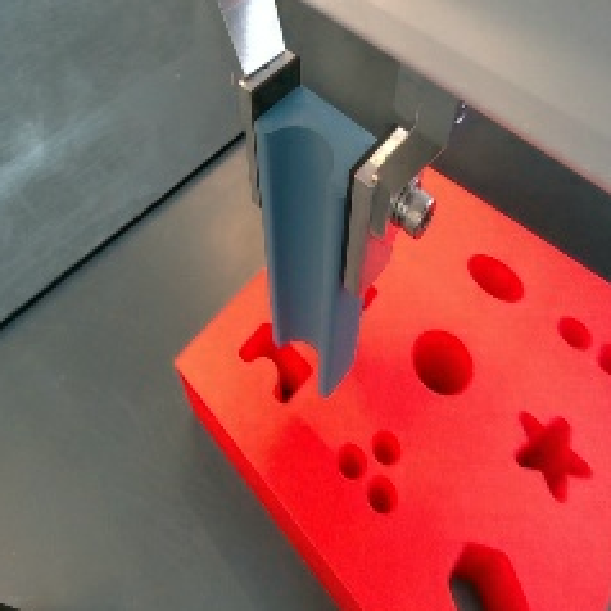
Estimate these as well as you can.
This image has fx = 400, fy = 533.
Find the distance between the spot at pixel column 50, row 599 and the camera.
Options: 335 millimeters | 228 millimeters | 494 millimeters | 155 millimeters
228 millimeters

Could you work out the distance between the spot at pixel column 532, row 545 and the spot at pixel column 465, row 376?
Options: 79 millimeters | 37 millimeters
79 millimeters

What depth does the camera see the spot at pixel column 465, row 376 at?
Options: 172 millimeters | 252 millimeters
252 millimeters

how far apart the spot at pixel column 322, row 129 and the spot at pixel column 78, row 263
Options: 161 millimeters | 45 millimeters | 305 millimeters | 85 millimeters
305 millimeters

